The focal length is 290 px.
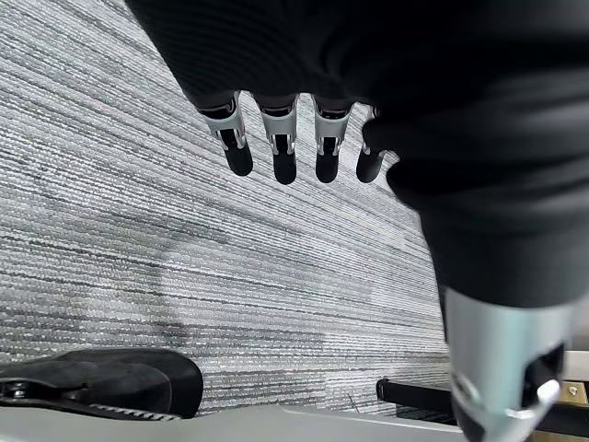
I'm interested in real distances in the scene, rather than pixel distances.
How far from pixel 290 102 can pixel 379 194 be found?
67.1 centimetres

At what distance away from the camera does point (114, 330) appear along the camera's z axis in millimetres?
324

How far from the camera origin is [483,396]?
7.2 centimetres

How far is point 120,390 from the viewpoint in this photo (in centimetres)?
27.0

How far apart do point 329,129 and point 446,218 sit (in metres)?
0.119

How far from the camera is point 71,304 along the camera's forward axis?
0.308 meters

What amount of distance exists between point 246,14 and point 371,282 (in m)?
0.655

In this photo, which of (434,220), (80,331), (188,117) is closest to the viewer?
(434,220)

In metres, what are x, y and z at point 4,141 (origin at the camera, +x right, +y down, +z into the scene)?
(-0.315, -0.102, 0.303)

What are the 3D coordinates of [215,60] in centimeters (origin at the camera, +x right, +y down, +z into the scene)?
(-2.2, -4.6, 7.5)

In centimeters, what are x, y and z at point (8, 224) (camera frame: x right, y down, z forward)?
(-29.8, -1.4, 29.3)

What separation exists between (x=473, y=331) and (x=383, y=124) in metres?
0.051

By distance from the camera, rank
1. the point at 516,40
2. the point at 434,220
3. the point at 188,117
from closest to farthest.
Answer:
1. the point at 516,40
2. the point at 434,220
3. the point at 188,117

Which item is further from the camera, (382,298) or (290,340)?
(382,298)

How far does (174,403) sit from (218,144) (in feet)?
1.210

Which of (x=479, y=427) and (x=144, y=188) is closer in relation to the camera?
(x=479, y=427)

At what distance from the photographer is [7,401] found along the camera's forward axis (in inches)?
7.38

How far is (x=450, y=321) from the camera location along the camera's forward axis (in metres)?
0.072

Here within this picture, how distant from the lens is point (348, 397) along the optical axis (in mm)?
557

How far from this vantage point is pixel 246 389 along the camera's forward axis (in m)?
0.421

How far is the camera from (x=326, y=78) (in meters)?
0.073

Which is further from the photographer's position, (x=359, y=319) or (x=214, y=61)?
(x=359, y=319)

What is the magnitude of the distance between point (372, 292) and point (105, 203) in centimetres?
54.1
